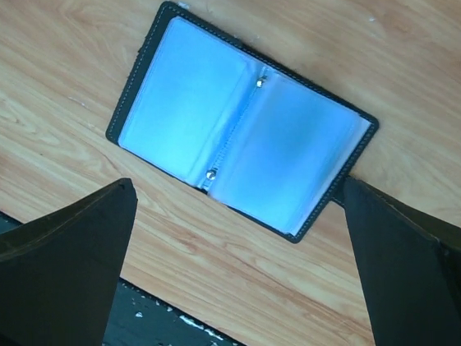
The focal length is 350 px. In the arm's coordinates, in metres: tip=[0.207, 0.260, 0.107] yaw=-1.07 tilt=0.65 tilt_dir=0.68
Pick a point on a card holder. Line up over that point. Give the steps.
Card holder: pixel (221, 117)
Spot straight below the gripper: (248, 143)
Gap right in the image ≈ -0.018 m
Gap up in the image ≈ 0.017 m
Image right, in the arm's axes = (cos(yaw), sin(yaw)) = (cos(-1.07), sin(-1.07)) = (0.480, -0.877)
Image up, in the arm's axes = (-sin(yaw), cos(yaw)) = (0.877, 0.480)
Move = gap right × image right + gap up × image up = -0.018 × (0.480, -0.877) + 0.017 × (0.877, 0.480) = (0.006, 0.024) m
New position = tip + move = (0.207, 0.260) + (0.006, 0.024) = (0.213, 0.284) m
Distance to move = √(0.006² + 0.024²) = 0.025 m
Lined up before the move (within 0.02 m)? 0.025 ≥ 0.02, so no
